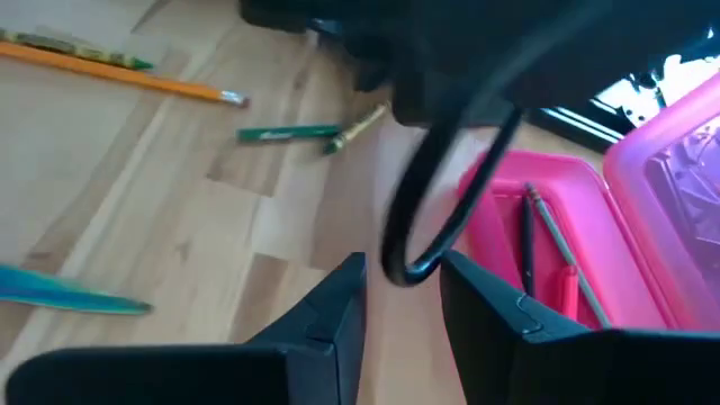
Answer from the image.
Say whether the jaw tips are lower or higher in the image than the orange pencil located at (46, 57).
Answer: lower
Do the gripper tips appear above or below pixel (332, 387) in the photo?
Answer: above
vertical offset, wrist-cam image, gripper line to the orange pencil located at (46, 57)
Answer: 62 mm up
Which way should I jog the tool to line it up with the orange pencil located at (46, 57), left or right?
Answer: left
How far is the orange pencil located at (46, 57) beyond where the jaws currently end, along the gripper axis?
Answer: 149 mm
